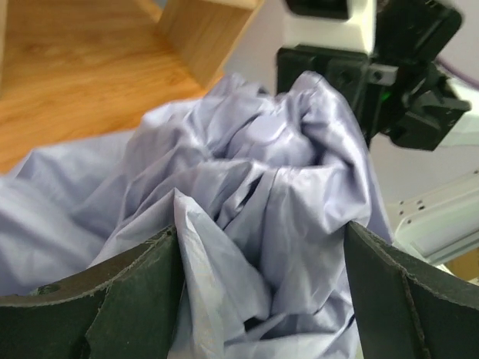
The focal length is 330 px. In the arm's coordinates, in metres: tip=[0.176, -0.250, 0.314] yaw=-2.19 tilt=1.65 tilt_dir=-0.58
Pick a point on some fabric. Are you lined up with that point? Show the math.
Fabric: at (239, 166)
Where the gripper would land, going straight down: below the picture
Offset right in the picture: about -0.023 m
Offset up in the picture: about 0.015 m
Picture right, in the arm's axes = (cos(yaw), sin(yaw)) = (cos(-2.19), sin(-2.19)) = (-0.580, -0.814)
Picture up, in the arm's axes = (-sin(yaw), cos(yaw)) = (0.814, -0.580)
Move = offset right * picture right + offset up * picture up = -0.023 * (-0.580, -0.814) + 0.015 * (0.814, -0.580) = (0.026, 0.010) m
Goal = tip + move = (0.176, -0.250) + (0.026, 0.010) = (0.202, -0.240) m
Length of the move = sqrt(0.026^2 + 0.010^2) = 0.028 m
Lined up (within 0.02 m)? 0.028 >= 0.02, so no
